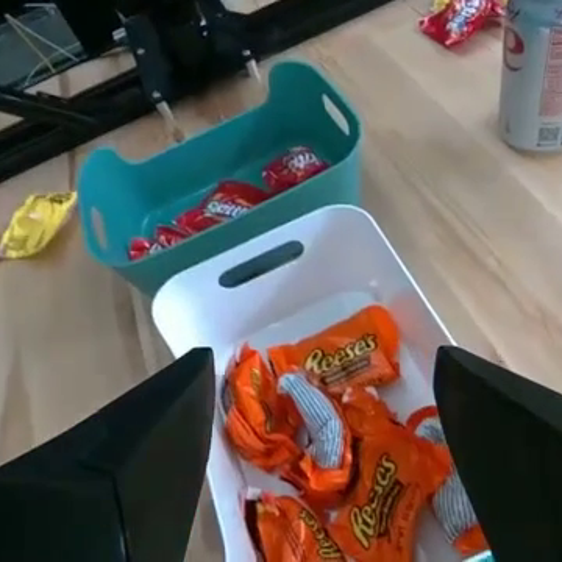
| the red candy packet seen at 297,164 forward separation from the jaw tips along the gripper's pointing direction | 0.32 metres |
| finger-to-silver can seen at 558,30 gap | 0.30 metres |
